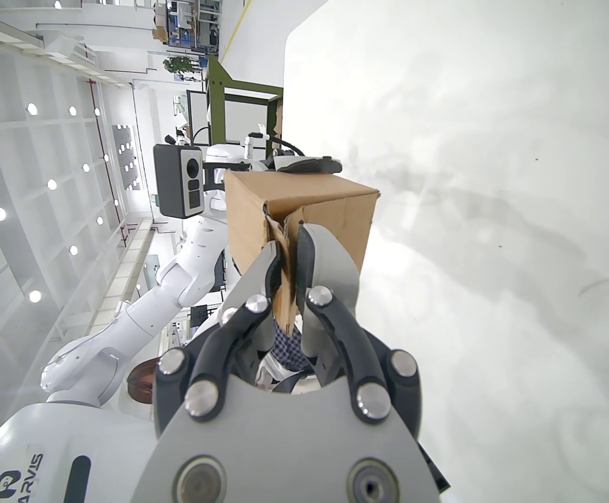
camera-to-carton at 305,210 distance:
12.6 cm
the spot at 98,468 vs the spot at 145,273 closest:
the spot at 98,468
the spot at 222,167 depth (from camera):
28.2 cm
